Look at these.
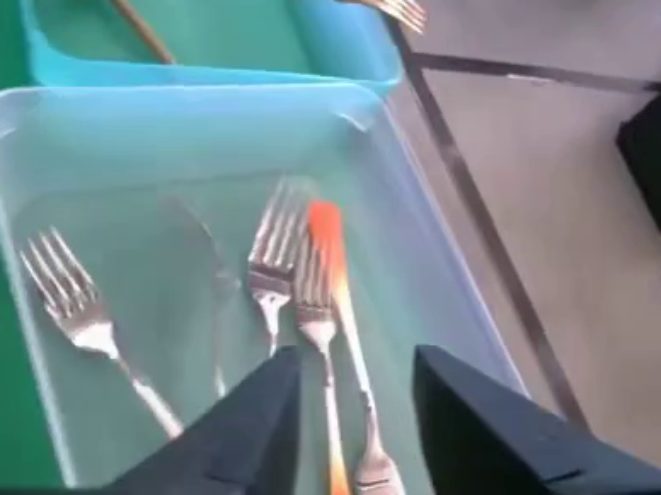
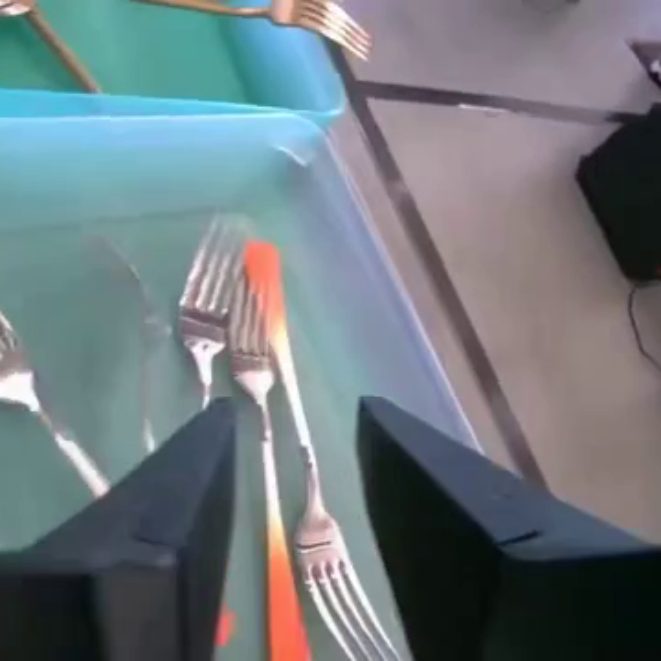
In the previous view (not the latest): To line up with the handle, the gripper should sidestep left.
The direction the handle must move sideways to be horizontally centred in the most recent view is right.
